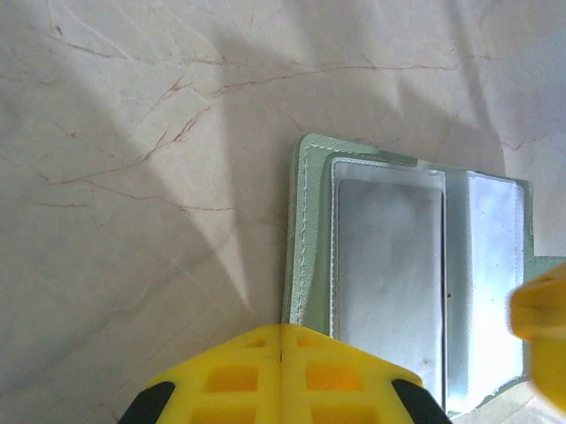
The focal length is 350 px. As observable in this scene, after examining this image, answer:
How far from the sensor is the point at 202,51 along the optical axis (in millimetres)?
88

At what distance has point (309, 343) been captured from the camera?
3.13 inches

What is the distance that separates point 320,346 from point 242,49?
7.9 centimetres

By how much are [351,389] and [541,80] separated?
0.249m

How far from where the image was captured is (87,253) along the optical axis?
2.83 inches

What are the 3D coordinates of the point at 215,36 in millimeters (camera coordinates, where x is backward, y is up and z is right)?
(-90, 46, -16)

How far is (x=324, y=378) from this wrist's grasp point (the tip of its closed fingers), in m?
0.023

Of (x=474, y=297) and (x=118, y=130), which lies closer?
(x=118, y=130)

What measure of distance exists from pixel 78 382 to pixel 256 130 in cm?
7.2

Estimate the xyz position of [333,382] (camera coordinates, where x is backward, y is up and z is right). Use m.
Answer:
(-0.072, -0.035, 0.012)

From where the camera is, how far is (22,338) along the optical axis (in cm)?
6.5

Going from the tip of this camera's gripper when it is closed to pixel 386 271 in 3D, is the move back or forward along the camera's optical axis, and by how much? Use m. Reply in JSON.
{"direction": "forward", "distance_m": 0.020}

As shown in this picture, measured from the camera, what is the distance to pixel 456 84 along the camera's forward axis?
0.160 m

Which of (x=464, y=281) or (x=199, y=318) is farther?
(x=464, y=281)

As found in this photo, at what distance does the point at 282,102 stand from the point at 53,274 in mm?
72

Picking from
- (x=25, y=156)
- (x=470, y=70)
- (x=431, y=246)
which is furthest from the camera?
(x=470, y=70)

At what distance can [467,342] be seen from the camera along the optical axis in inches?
5.56

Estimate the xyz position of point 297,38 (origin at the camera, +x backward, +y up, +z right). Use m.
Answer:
(-0.106, 0.054, 0.006)

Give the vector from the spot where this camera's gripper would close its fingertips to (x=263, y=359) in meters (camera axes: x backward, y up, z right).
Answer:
(0.022, 0.005, -0.004)

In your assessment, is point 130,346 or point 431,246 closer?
point 130,346

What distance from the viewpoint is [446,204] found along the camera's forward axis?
13.3 centimetres

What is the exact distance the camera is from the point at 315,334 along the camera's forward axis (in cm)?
8.3

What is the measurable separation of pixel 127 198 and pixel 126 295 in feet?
0.070

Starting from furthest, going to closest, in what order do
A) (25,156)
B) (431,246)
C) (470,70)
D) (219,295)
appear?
(470,70) > (431,246) > (219,295) > (25,156)

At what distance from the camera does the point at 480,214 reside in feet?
0.490

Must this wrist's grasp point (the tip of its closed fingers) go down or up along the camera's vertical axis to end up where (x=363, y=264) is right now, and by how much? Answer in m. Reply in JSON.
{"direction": "up", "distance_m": 0.019}

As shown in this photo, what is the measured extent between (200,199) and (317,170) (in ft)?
0.112
